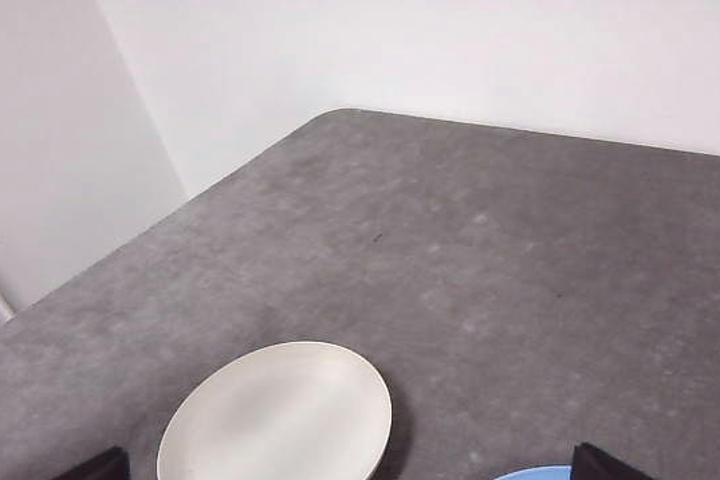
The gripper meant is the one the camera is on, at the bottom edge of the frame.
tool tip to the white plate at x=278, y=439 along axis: 13.4 in.
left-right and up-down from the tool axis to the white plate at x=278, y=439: 2.4 in left, then 8.3 in down.
